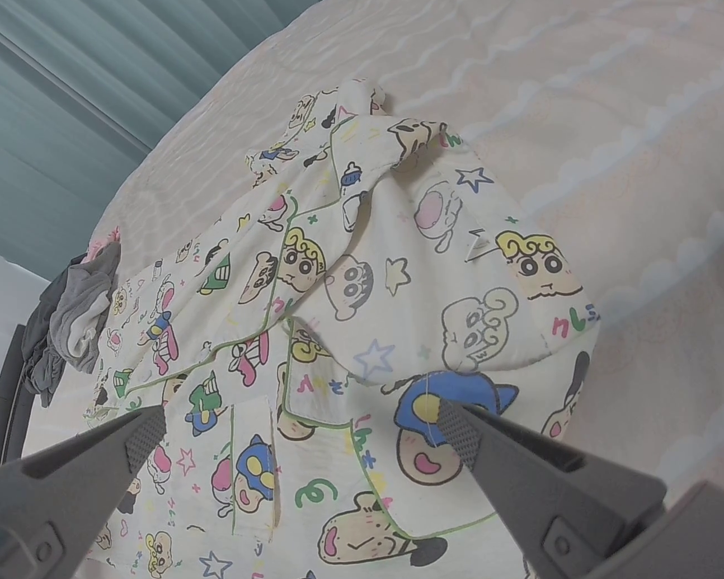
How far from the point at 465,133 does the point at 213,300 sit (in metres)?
0.262

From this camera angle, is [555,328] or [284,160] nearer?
[555,328]

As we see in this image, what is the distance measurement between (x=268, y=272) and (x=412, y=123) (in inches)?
6.44

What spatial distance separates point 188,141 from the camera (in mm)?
667

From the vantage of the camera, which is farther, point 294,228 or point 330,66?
point 330,66

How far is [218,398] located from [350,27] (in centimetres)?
64.1

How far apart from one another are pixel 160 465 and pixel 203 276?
18.6 cm

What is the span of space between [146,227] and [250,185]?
360mm

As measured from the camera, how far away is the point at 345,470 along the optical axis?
0.464 feet

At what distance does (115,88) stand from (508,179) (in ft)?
5.563

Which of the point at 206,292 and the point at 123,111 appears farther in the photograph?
the point at 123,111

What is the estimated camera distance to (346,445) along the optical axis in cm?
15.1

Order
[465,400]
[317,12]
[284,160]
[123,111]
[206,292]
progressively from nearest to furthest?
1. [465,400]
2. [206,292]
3. [284,160]
4. [317,12]
5. [123,111]

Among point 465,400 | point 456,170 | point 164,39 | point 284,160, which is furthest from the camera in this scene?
point 164,39

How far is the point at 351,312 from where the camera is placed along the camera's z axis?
0.188 m

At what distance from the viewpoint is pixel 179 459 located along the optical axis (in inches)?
7.47

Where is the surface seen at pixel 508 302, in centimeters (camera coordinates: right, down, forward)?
(7.6, 0.7, 14.8)

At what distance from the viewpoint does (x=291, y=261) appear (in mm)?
204

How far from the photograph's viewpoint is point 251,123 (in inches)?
17.11

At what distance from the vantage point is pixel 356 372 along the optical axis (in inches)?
6.61

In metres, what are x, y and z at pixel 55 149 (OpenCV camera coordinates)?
(-1.640, -0.761, 0.905)

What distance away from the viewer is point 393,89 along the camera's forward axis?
10.77 inches

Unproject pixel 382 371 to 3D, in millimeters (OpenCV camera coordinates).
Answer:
(12, 45, 163)
